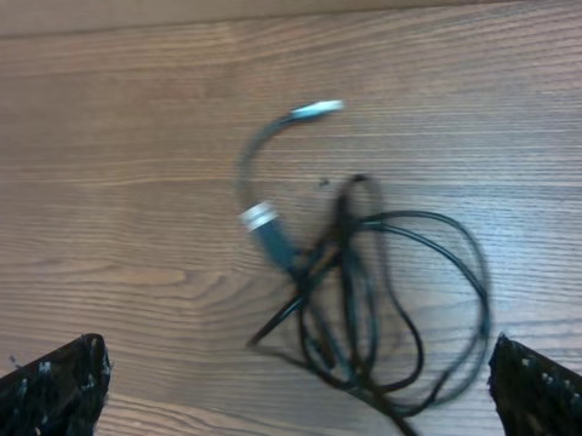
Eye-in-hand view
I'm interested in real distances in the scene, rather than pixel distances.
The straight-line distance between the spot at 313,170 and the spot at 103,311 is 0.251 meters.
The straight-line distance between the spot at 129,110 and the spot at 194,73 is 0.082 meters.
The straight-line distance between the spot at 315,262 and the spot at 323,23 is 0.226 meters.
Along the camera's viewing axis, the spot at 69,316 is 0.407 meters out.
